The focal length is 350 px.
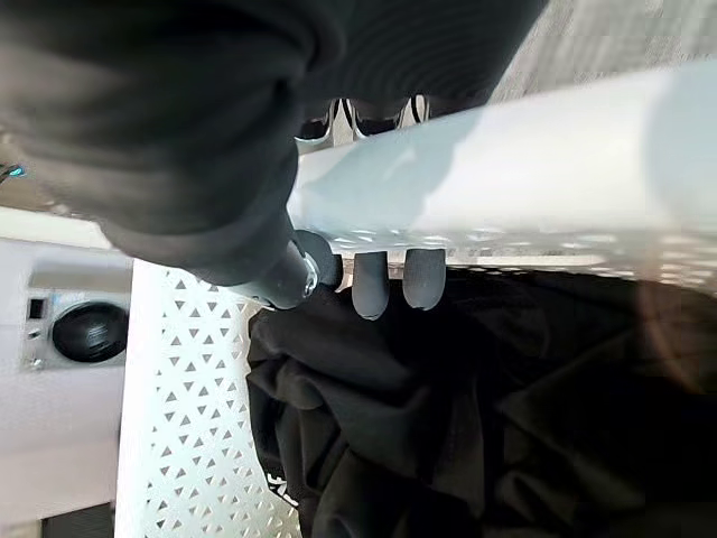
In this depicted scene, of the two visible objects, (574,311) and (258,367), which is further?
(258,367)

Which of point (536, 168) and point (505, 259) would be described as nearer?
point (536, 168)

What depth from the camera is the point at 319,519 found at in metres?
0.166

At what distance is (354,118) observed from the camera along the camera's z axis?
4.58 inches

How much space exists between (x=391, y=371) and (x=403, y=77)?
0.118 meters

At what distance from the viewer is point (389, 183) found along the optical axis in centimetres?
8.7

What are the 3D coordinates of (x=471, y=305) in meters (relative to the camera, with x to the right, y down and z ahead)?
(0.063, 0.010, 0.172)

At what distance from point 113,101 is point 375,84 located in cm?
4.8

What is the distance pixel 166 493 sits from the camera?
0.681 ft

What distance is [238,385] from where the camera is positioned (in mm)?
233

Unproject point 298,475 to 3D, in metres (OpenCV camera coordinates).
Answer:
(-0.023, 0.102, 0.189)

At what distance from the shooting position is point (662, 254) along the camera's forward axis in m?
0.082

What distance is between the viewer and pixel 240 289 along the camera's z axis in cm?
9.4

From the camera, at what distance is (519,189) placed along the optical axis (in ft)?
0.225

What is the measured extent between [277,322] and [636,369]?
0.160 m

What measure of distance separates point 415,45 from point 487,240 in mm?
49

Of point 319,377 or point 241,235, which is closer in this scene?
point 241,235

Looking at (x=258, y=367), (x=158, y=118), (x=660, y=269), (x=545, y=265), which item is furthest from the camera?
(x=258, y=367)

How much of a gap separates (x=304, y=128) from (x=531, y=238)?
0.259 ft

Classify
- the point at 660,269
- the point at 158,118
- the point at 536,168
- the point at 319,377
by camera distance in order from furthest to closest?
the point at 319,377, the point at 660,269, the point at 536,168, the point at 158,118

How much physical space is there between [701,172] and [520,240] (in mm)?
37

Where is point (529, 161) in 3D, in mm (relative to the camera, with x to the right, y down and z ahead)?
(35, -23, 65)

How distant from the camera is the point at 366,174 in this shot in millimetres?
90
